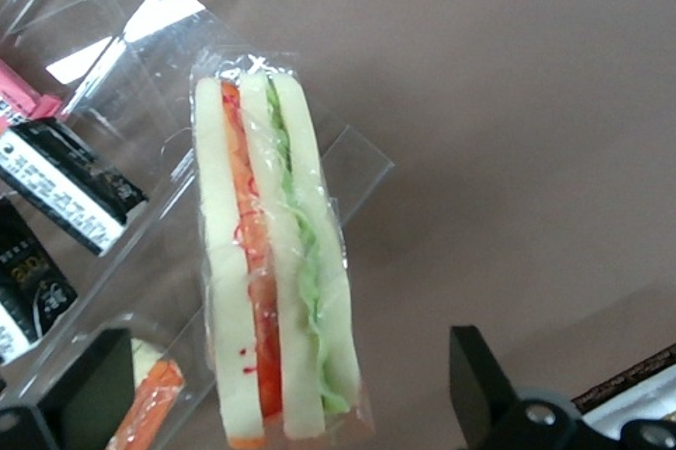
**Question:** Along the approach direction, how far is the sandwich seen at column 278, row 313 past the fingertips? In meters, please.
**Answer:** 0.028 meters

